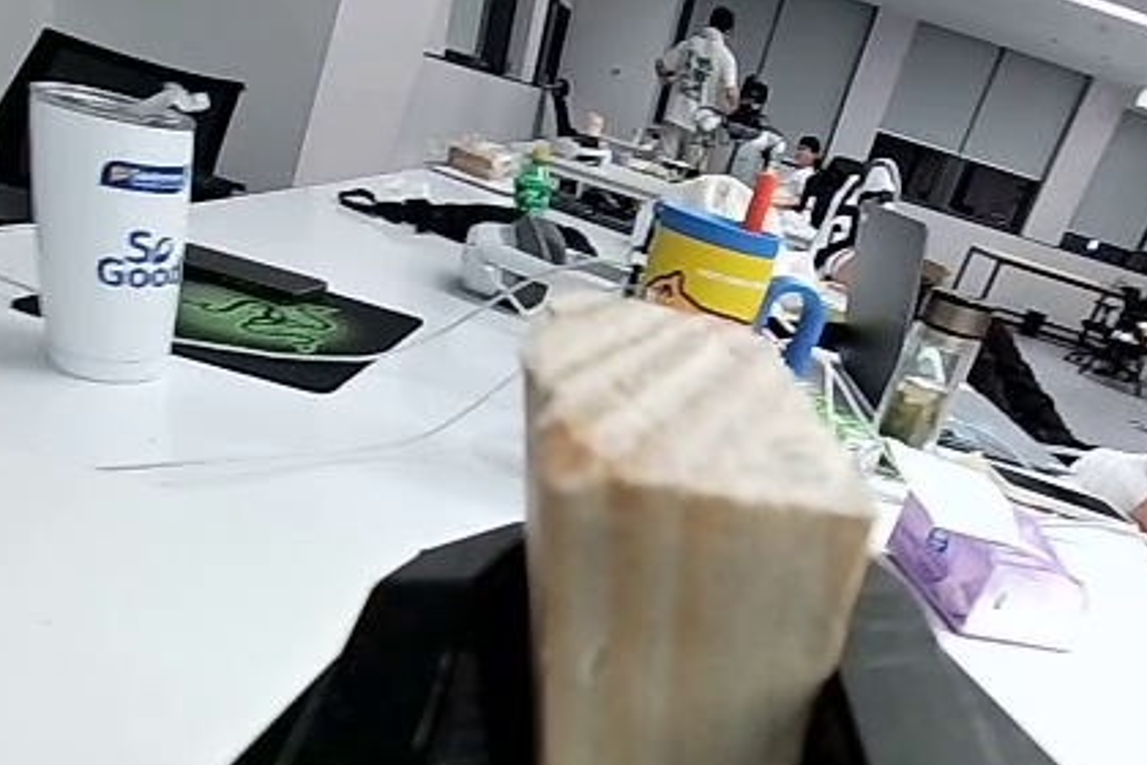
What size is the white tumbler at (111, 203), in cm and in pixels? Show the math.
Actual span ≈ 17.4 cm
Opposite edges: (111, 94), (111, 381)
Span in the image = 381 − 94 = 287 px
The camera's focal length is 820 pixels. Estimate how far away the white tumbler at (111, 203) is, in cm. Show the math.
Distance from the camera = focal length × actual span ÷ span in the image = 820 × 17.4 ÷ 287 = 49.7 cm
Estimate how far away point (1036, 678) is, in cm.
53.9
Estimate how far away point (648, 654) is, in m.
0.067
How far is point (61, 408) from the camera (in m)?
0.498
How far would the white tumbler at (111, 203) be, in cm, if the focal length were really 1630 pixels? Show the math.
Distance from the camera = focal length × actual span ÷ span in the image = 1630 × 17.4 ÷ 287 = 98.8 cm
